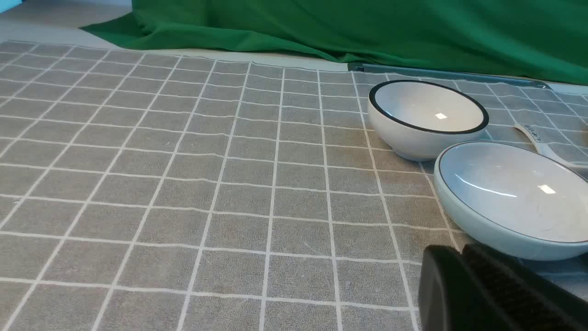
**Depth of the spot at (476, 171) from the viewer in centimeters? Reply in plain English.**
Roughly 38.3 cm.

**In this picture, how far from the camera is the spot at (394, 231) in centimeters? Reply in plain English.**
Roughly 32.6 cm from the viewpoint.

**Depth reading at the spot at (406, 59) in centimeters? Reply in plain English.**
61.2 cm, roughly.

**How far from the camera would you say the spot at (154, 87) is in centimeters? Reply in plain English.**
Approximately 48.6 cm.

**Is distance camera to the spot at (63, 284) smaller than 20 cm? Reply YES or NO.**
NO.

